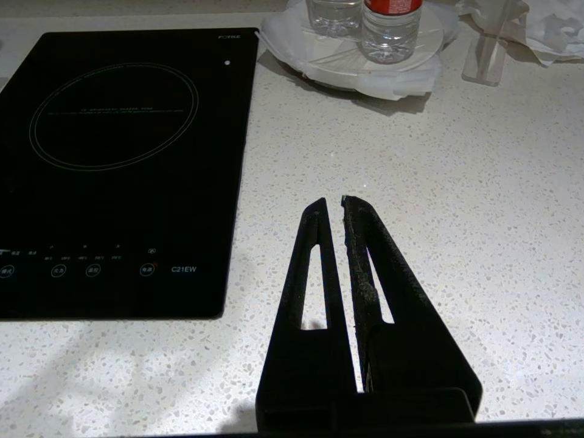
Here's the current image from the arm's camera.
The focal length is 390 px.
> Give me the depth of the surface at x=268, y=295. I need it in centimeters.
32.5 cm
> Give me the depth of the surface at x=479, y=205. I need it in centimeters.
36.7 cm
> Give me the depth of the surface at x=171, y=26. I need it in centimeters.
56.8 cm
